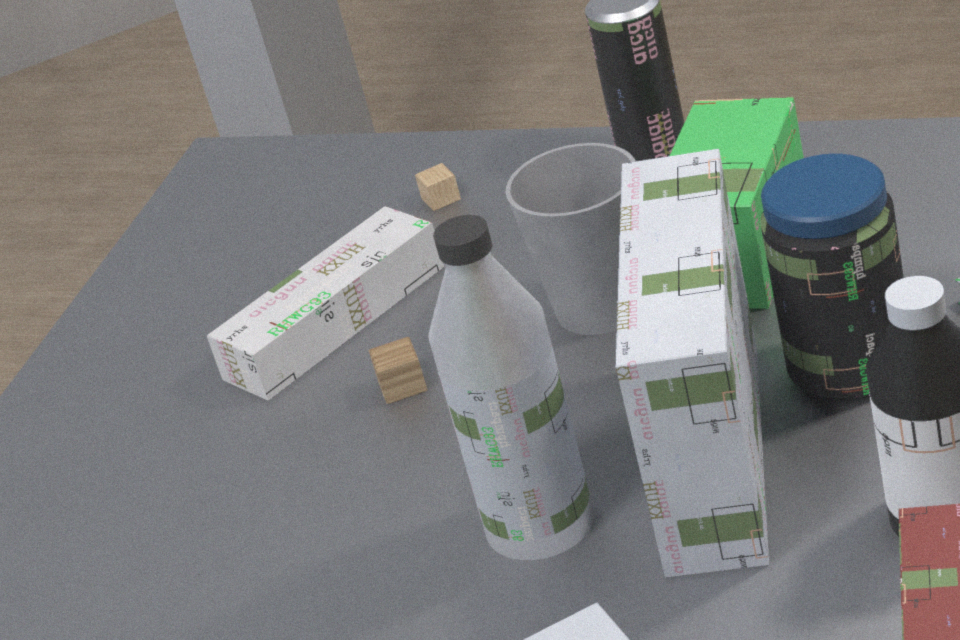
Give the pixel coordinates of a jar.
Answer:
(830, 268)

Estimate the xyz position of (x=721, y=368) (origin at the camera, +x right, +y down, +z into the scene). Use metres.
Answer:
(0.126, 0.025, 1.149)

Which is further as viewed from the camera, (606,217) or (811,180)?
(606,217)

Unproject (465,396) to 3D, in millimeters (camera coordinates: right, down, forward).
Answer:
(-8, 42, 1214)

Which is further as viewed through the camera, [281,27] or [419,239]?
[281,27]

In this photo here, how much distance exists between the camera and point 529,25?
12.361 ft

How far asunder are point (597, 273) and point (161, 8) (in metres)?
2.856

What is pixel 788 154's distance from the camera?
4.810ft

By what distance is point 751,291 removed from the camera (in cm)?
142.0

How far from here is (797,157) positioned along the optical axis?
1488mm

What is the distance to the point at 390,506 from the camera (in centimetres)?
134.5

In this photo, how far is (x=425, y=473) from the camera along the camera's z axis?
4.476 ft

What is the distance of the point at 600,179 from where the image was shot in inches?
57.11

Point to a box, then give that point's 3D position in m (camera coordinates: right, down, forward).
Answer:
(325,302), at (-0.104, -0.012, 1.480)

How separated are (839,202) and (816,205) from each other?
0.043ft

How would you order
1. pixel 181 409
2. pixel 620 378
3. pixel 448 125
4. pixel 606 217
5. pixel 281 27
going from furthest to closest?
pixel 448 125
pixel 281 27
pixel 181 409
pixel 606 217
pixel 620 378

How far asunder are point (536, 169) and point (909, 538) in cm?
45.8

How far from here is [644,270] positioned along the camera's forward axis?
4.002ft

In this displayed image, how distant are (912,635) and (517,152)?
2.362 feet
